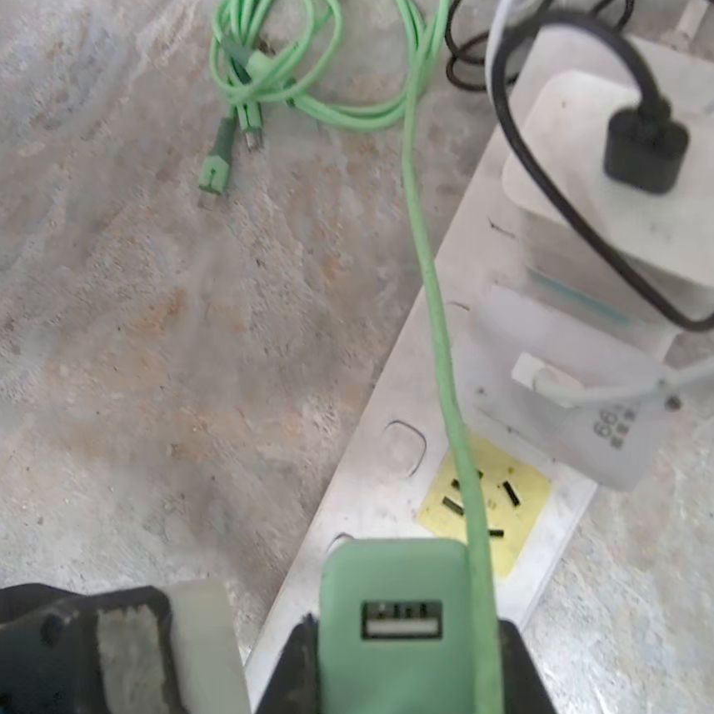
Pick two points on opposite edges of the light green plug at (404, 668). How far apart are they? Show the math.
Actual size ≈ 2.3 cm
Edges: (317, 665), (473, 671)
Size in pixels = √((473 - 317)² + (671 - 665)²) = 156 px
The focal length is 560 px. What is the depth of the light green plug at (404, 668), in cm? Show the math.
Distance = focal length × actual size / size in pixels = 560 × 2.3 / 156 = 8.3 cm
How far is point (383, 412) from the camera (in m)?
0.195
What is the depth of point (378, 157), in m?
0.234
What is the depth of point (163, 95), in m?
0.270
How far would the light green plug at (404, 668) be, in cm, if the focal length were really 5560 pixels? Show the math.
Distance = focal length × actual size / size in pixels = 5560 × 2.3 / 156 = 82.0 cm
